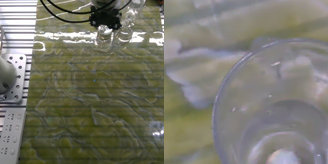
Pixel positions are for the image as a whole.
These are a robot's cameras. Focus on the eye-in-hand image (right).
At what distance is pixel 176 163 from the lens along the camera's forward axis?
0.375 m

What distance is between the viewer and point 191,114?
1.267ft

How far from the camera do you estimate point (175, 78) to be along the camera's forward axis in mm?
394

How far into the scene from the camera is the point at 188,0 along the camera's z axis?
16.29 inches

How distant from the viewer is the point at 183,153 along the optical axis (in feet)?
1.237

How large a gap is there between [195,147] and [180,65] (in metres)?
0.072

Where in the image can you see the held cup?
(301,131)

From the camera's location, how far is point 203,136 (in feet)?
1.251

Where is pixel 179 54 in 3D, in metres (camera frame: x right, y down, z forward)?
(-0.056, -0.023, 0.400)

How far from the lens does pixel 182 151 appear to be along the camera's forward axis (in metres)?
0.378

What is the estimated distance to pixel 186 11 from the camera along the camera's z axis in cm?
41.1

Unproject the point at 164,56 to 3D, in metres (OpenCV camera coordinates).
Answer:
(-0.068, -0.021, 0.400)
